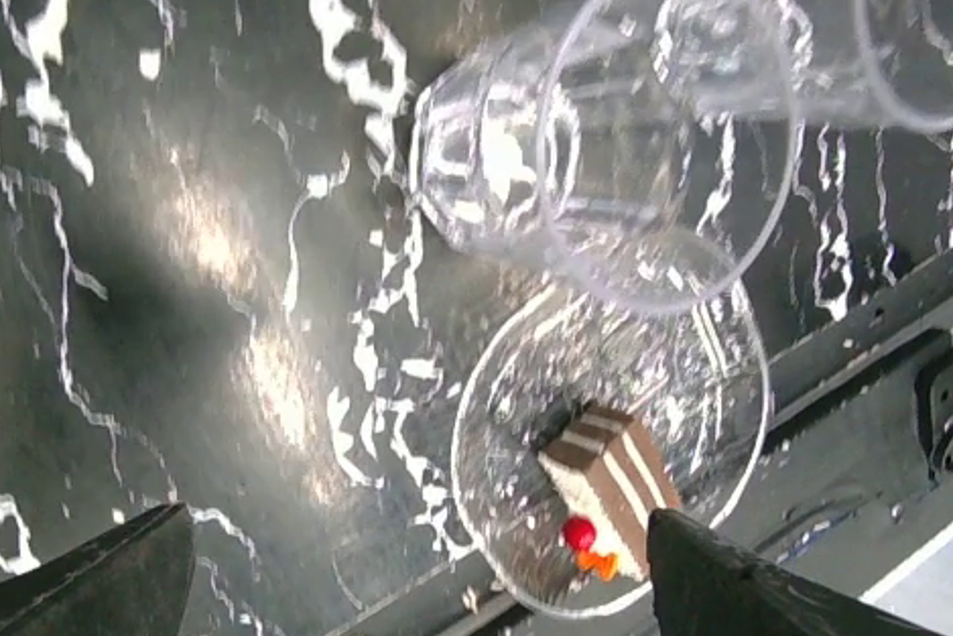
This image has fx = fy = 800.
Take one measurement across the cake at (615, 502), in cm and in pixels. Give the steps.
Actual size ≈ 6.8 cm
Endpoints: (578, 418), (646, 570)
Size in pixels = √((646 − 578)² + (570 − 418)²) = 167 px
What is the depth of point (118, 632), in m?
0.114
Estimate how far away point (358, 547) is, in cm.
28.7
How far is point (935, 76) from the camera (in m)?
0.357
